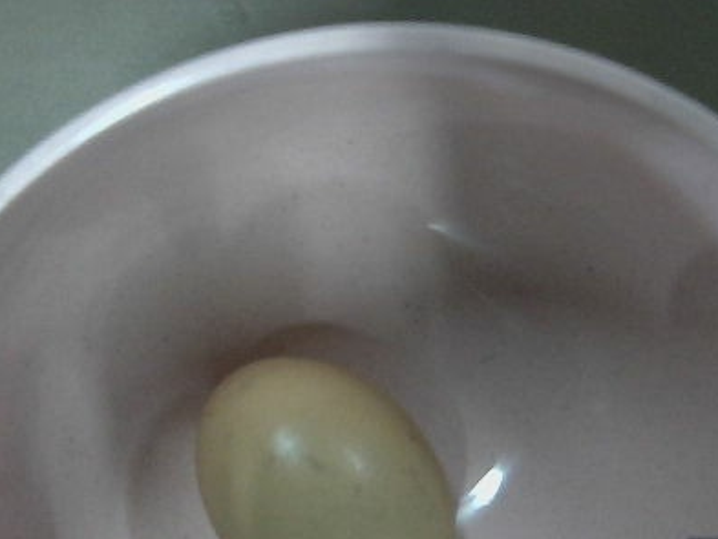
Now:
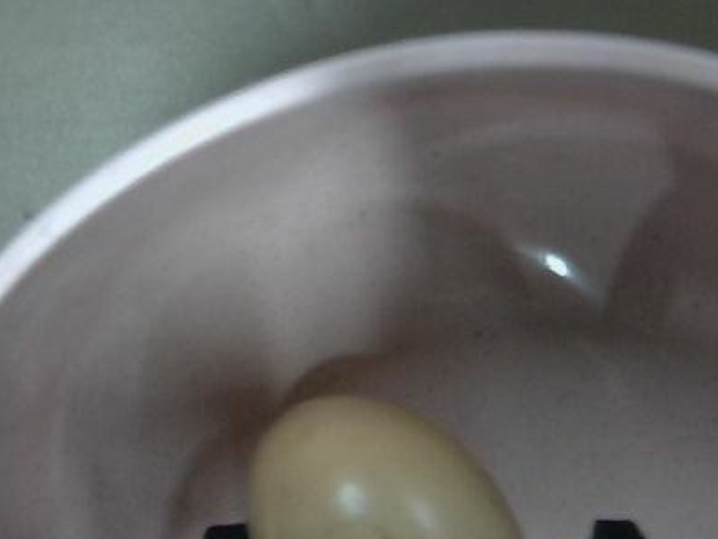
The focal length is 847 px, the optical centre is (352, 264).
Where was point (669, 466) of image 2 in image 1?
[581, 419]
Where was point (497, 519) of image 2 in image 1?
[418, 464]
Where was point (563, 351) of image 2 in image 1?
[482, 319]
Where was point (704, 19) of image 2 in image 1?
[592, 19]
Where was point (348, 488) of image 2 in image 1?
[284, 438]
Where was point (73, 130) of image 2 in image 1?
[43, 135]
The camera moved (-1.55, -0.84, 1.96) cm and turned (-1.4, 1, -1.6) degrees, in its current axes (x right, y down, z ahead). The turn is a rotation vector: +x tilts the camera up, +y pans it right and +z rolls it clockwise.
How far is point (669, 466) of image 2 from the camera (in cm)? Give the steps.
In image 1: (581, 419)
Lens distortion: small
With the camera's turn undone = (581, 419) rotated by (1.4, -1, 1.6) degrees = (560, 403)
Disparity in x = 560 - 669 = -109 px
Pixels from centre = 560 - 352 = 208 px
Depth = (focal length × move right - pixels from centre × move ahead) / disparity = (847 × (-1.55) - 208 × 1.96) / (-109) = (-1312.85 - 407.68) / (-109) = -1720.53 / (-109) = 15.8 cm
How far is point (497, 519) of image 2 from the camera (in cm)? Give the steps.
In image 1: (418, 464)
Lens distortion: small
With the camera's turn undone = (418, 464) rotated by (1.4, -1, 1.6) degrees = (398, 444)
Disparity in x = 398 - 497 = -99 px
Pixels from centre = 398 - 352 = 46 px
Depth = (focal length × move right - pixels from centre × move ahead) / disparity = (847 × (-1.55) - 46 × 1.96) / (-99) = (-1312.85 - 90.16) / (-99) = -1403.01 / (-99) = 14.2 cm
